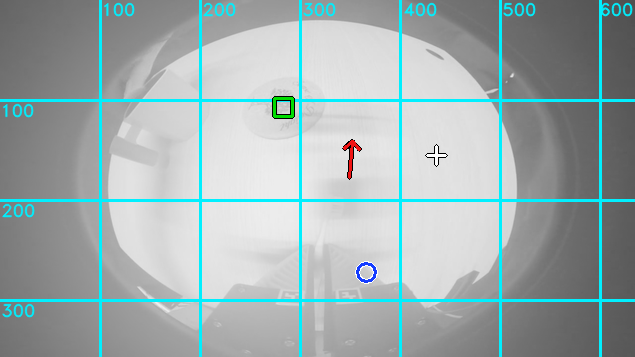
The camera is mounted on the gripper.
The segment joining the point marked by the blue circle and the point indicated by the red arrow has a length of 13.3 cm.
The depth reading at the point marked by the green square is 14.9 cm.
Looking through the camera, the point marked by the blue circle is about 9.2 cm away.
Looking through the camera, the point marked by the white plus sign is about 15.1 cm away.
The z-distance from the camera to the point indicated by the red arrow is 15.2 cm.
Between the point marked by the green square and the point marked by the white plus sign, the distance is 18.8 cm.
